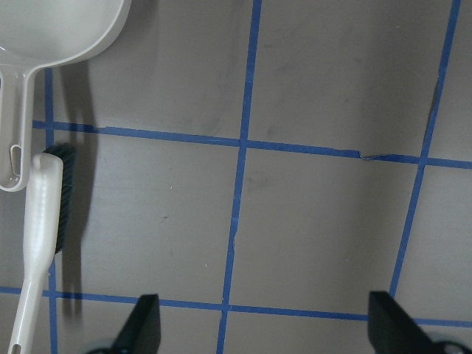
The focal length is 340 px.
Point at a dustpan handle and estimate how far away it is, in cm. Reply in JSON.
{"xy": [17, 90], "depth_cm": 35.0}
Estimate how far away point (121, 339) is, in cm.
11.2
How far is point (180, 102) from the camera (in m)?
0.425
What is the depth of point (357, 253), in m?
0.475
